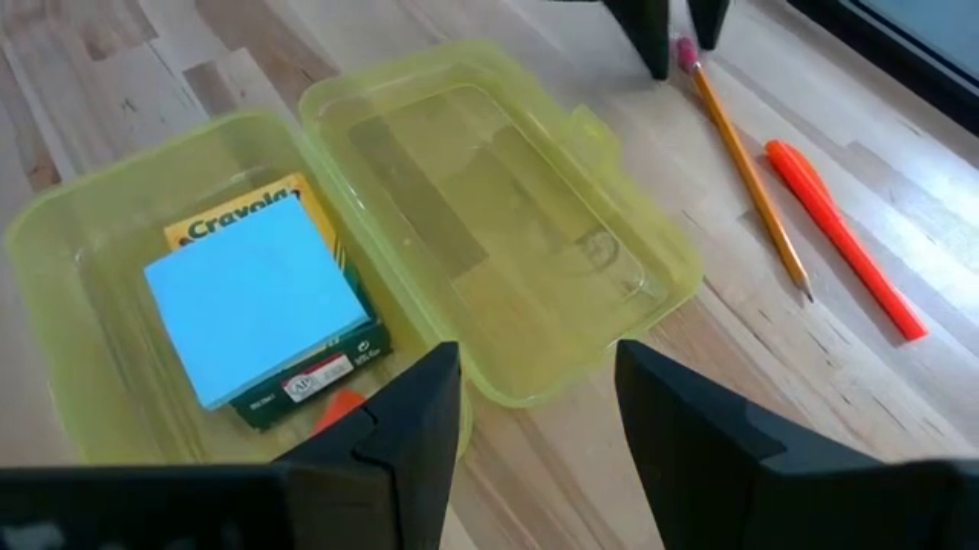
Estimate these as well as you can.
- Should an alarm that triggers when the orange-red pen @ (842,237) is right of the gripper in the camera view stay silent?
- No.
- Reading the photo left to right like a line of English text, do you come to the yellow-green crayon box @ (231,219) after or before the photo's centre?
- Before.
